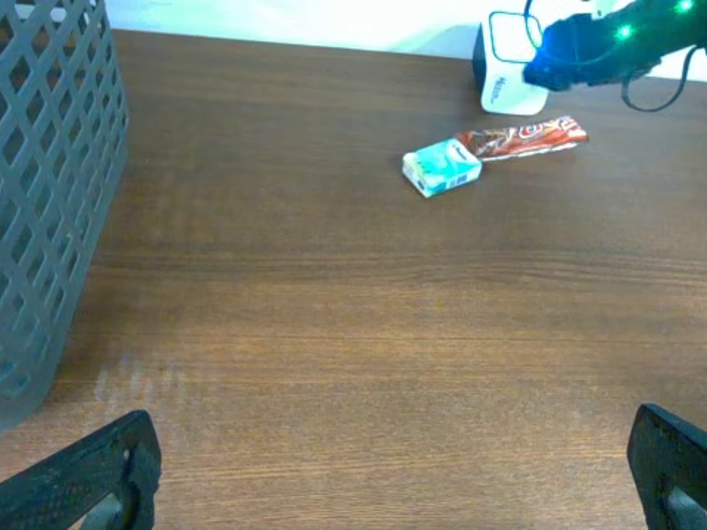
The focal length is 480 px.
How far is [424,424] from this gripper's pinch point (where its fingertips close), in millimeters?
296

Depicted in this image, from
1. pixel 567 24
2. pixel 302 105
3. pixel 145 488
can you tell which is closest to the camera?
pixel 145 488

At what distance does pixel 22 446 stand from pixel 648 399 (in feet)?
1.599

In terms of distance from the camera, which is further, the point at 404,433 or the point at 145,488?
the point at 404,433

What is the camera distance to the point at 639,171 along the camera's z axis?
0.585 m

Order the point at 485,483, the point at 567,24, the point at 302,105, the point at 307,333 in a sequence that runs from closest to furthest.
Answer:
the point at 485,483 → the point at 307,333 → the point at 567,24 → the point at 302,105

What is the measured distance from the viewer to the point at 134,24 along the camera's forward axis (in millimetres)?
687

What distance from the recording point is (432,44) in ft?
2.312

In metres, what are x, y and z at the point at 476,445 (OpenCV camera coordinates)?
(0.096, 0.141, 0.364)

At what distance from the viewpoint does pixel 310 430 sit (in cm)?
36.6

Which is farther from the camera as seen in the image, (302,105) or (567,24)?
(302,105)

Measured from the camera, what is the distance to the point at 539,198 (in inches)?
21.27

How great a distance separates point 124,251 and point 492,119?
46.7 cm

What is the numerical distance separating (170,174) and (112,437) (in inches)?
18.69

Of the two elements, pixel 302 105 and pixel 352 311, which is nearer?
pixel 352 311

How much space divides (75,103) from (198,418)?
0.248 m

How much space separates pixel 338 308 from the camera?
433 millimetres

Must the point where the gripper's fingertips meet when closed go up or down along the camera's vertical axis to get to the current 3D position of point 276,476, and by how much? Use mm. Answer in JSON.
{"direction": "down", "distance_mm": 117}

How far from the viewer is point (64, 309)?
37.3 centimetres

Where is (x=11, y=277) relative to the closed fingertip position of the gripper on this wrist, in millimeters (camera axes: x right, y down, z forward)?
(-205, -27, 198)

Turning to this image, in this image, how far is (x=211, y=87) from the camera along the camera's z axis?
24.48 inches

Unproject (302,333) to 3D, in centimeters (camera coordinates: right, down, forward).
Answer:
(-4.2, 5.9, 41.5)

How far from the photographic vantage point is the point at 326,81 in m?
0.650

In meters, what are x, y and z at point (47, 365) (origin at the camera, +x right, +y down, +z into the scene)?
(-0.215, 0.072, 0.357)

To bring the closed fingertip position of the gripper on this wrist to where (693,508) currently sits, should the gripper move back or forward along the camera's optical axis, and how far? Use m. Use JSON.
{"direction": "back", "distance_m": 0.024}

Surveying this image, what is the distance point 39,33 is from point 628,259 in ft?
1.782

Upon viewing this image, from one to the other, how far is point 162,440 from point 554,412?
1.001 feet
